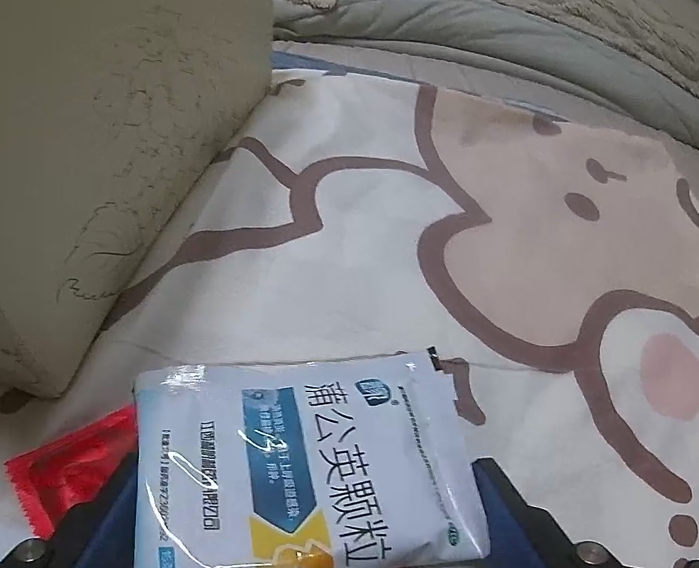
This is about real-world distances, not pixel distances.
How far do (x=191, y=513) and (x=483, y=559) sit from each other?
7.0cm

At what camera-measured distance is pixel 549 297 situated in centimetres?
16.9

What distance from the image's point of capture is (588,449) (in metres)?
0.116

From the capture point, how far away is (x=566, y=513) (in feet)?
0.327

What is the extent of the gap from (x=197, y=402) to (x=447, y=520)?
68 millimetres

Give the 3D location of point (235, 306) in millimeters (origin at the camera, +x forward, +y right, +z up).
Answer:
(143, -38, -7)

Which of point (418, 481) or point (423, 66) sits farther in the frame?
point (423, 66)

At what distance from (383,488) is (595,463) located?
0.072 meters

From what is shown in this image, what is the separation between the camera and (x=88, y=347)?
12.3 centimetres

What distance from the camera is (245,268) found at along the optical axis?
0.157m

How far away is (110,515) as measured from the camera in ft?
0.234

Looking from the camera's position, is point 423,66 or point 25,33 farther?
point 423,66

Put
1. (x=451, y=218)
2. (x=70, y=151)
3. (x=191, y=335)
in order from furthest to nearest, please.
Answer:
(x=451, y=218) → (x=191, y=335) → (x=70, y=151)

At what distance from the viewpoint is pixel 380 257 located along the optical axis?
17.3 centimetres

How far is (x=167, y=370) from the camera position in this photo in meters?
0.109

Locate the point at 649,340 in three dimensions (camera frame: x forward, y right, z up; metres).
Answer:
(0.156, 0.130, -0.019)

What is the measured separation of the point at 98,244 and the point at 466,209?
0.542 feet
